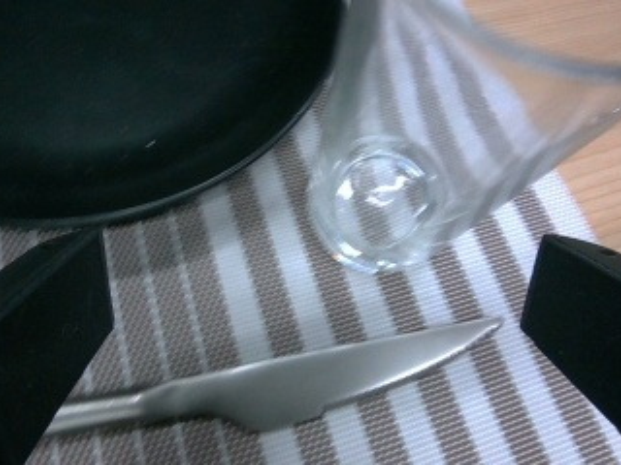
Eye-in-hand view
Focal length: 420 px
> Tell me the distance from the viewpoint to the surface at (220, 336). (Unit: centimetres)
approximately 15 cm
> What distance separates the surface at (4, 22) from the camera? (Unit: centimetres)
approximately 17 cm
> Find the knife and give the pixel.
(274, 382)
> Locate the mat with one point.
(196, 281)
